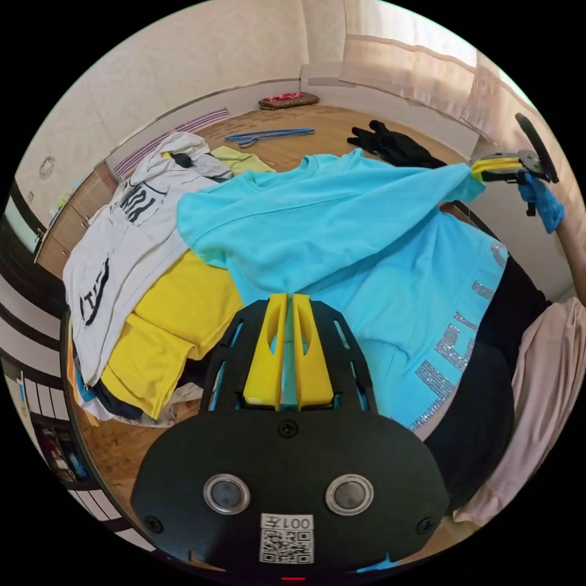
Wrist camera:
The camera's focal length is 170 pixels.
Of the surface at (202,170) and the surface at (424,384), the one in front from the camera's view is the surface at (424,384).
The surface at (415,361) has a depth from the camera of twelve centimetres.
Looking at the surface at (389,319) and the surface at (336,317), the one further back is the surface at (389,319).
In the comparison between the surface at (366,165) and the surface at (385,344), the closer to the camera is the surface at (385,344).
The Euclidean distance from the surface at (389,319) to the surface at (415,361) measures five centimetres.
